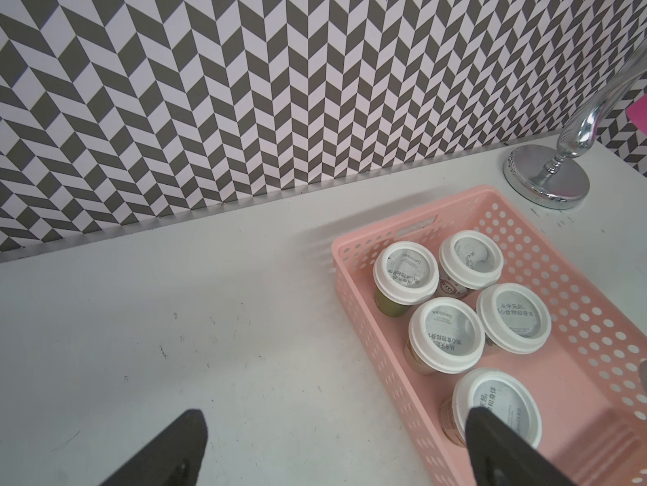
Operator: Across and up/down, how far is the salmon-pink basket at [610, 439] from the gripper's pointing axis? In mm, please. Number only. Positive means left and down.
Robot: (-323, 215)
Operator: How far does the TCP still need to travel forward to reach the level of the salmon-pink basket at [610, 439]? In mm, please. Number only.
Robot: 120
